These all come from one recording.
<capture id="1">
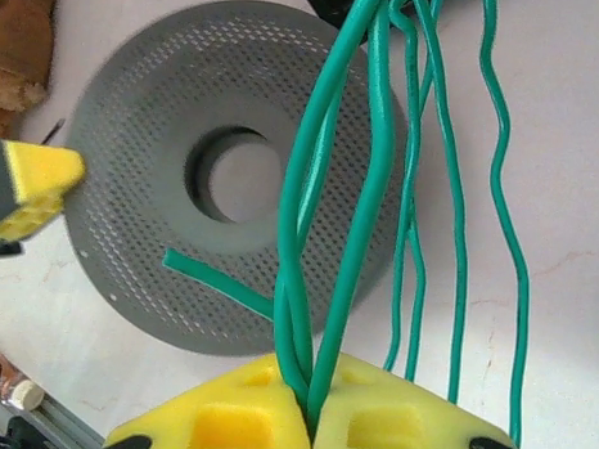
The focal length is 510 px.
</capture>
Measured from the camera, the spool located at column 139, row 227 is 11.1 in away.
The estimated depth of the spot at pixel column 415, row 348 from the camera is 12.5 in.
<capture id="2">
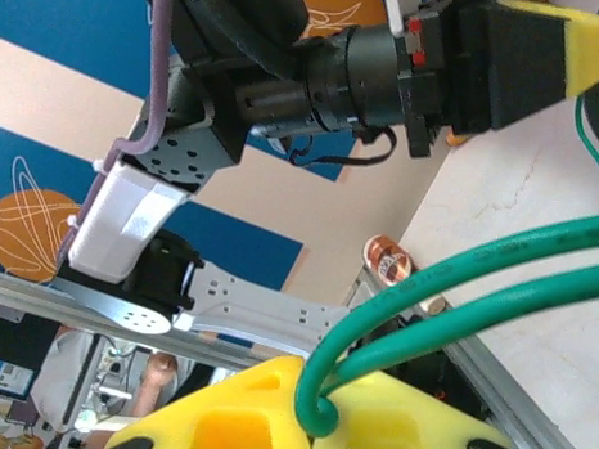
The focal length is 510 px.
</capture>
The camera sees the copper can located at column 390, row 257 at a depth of 30.4 in.
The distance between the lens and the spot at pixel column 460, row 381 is 23.7 in.
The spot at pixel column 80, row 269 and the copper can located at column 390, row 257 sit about 18.3 in from each other.
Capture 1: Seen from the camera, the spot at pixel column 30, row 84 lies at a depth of 24.4 in.
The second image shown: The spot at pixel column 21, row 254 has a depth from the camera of 32.1 in.
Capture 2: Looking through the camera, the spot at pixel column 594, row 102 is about 14.0 in away.
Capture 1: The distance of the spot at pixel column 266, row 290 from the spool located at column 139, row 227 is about 3.1 in.
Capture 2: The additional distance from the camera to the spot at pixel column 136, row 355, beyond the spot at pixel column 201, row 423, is 38.4 in.
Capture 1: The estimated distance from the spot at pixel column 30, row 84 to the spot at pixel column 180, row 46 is 17.3 in.
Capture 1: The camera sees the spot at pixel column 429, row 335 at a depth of 12.4 in.
